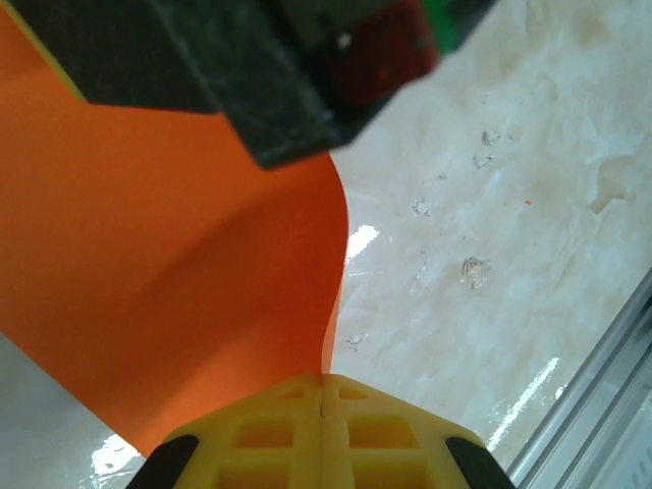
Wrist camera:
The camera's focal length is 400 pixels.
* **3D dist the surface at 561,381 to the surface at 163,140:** 0.23 m.
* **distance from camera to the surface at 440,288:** 0.16 m.
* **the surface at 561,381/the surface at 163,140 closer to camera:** The surface at 163,140.
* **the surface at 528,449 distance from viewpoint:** 0.21 m.
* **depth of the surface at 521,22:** 0.17 m.
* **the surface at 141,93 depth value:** 0.06 m.
